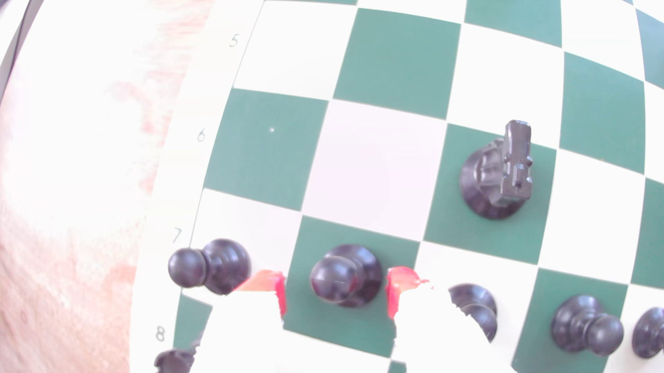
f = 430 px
In this photo, does the cream square seen at (359,165) lie less than 20 cm from the point the shot was taken from?
A: Yes
B: No
Answer: A
Does the pawn seen at (341,276) lie farther from the camera than the spot at pixel (96,76)?
A: No
B: Yes
Answer: A
Compare the spot at pixel (242,75) with the spot at pixel (582,88): which one is closer to the camera?
A: the spot at pixel (582,88)
B: the spot at pixel (242,75)
Answer: A
Tell me the distance from the camera to the spot at pixel (507,119).
A: 22 cm
B: 12 cm
Answer: B
